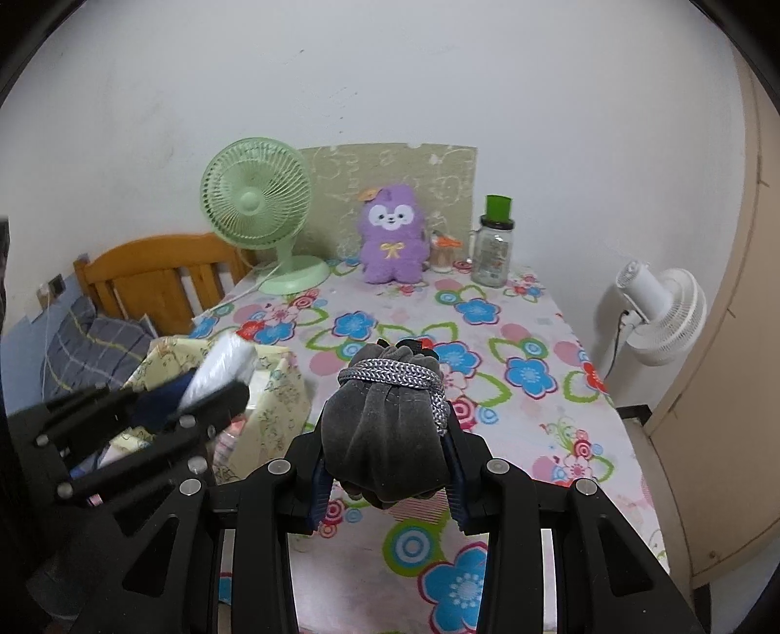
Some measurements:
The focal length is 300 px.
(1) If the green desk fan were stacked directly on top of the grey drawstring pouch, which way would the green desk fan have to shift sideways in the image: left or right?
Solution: right
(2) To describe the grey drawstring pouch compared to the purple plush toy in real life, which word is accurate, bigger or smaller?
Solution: smaller
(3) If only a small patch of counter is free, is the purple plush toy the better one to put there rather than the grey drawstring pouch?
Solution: no
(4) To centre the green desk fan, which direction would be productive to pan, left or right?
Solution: left
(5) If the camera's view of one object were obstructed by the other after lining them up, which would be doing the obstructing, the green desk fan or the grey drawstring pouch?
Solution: the grey drawstring pouch
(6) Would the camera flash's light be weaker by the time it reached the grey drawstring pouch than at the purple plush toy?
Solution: no
